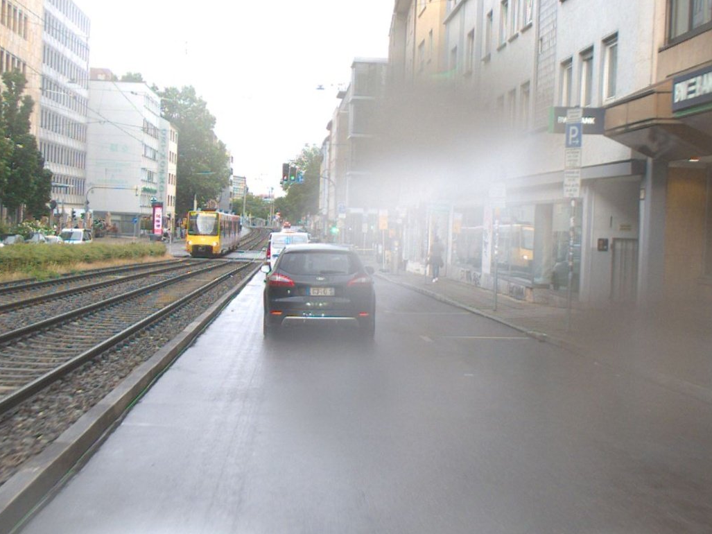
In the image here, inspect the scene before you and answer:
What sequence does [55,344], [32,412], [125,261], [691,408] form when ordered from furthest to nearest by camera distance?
[125,261] > [55,344] > [691,408] > [32,412]

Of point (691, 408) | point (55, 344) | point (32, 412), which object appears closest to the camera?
point (32, 412)

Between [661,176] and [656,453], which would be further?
[661,176]

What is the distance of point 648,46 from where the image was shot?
2078cm

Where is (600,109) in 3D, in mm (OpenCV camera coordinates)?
(4354, -2687, 20030)

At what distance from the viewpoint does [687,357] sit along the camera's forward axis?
14.6 m

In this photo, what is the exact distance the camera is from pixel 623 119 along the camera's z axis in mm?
18993

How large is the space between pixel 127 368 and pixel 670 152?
1190 centimetres

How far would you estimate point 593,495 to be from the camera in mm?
7039

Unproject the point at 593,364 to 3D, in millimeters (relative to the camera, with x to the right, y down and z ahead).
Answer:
(3169, 1241, 15104)

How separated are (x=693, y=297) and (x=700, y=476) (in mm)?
13694

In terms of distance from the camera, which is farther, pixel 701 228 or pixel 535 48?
pixel 535 48

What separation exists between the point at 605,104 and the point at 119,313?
35.6ft

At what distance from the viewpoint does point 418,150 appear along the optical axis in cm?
5784

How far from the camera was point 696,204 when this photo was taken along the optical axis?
20620 millimetres

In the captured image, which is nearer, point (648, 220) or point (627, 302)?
point (648, 220)

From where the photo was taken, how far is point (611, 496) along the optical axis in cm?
699

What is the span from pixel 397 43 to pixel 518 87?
41.4 metres

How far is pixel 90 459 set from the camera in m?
7.86

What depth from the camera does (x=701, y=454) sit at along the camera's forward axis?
8475mm

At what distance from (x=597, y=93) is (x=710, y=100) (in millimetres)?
8473

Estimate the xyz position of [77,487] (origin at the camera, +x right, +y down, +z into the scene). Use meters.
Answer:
(-1.72, 1.30, 6.90)

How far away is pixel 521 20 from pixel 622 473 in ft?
82.2
